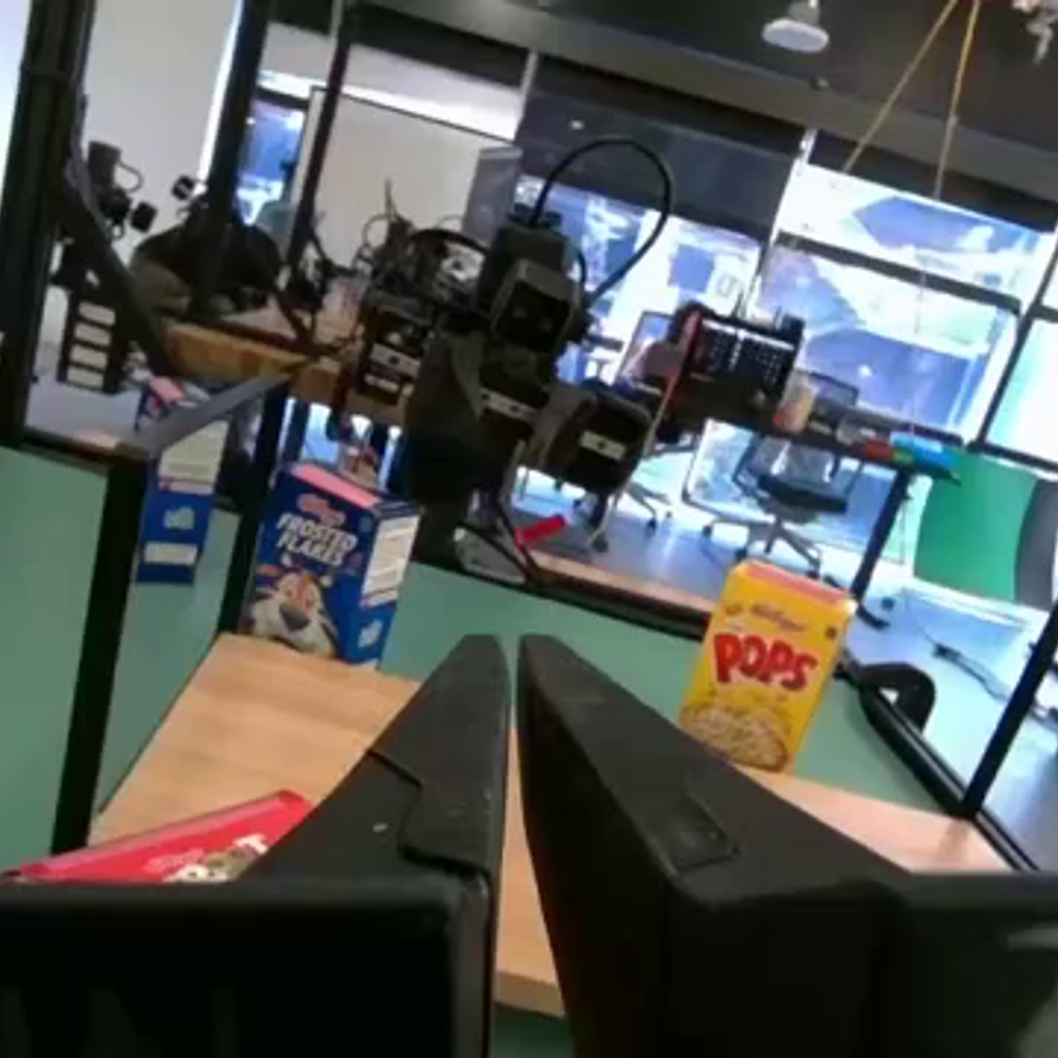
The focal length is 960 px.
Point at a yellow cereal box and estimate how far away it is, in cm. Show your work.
Position in the image: (780, 621)
Edge pixels: (706, 645), (824, 689)
Size in the image = √((824 - 706)² + (689 - 645)²) = 126 px
Physical size ≈ 7.0 cm
Distance from the camera = focal length · physical size / size in the image = 960 · 7.0 / 126 = 53.3 cm
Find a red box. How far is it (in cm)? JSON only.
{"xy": [198, 850], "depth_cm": 20.0}
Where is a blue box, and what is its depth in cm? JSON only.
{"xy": [336, 530], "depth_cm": 50.0}
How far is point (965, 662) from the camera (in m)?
3.827
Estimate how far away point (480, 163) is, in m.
4.133
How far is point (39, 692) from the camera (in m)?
0.463
